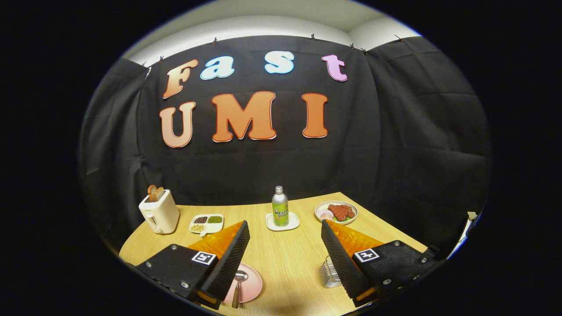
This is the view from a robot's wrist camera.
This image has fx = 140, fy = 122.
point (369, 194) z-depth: 95 cm.
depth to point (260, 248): 41 cm.
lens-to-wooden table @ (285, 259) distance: 35 cm.
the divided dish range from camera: 52 cm.
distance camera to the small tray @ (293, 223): 55 cm.
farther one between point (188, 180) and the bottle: Point (188, 180).
